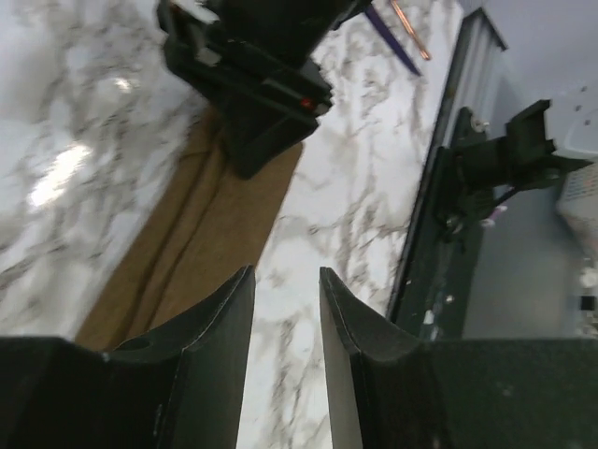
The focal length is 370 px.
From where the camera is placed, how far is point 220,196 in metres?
0.28

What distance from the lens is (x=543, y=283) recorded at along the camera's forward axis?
0.64m

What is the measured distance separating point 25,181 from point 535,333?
0.70m

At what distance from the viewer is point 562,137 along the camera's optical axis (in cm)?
36.4

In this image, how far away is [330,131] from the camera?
372mm

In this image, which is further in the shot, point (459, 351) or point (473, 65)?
point (473, 65)

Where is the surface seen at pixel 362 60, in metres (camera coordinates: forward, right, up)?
(0.417, 0.069, 0.193)

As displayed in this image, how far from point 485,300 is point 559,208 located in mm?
354

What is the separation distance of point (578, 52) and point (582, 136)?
391mm

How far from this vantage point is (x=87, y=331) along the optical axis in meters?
0.22

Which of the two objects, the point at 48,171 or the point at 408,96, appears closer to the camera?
the point at 48,171

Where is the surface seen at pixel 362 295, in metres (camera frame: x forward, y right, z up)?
(0.373, 0.062, -0.067)

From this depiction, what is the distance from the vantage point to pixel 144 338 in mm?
79

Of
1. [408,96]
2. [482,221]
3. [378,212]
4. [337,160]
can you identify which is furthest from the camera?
[482,221]

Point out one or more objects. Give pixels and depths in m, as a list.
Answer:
- blue handle (393,41): 0.456 m
- thin copper stick (418,42): 0.491 m
- napkin (200,244): 0.262 m

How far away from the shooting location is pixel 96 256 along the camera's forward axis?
23.3 cm

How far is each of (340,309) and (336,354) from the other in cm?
2.2

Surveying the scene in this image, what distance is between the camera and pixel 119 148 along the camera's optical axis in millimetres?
248
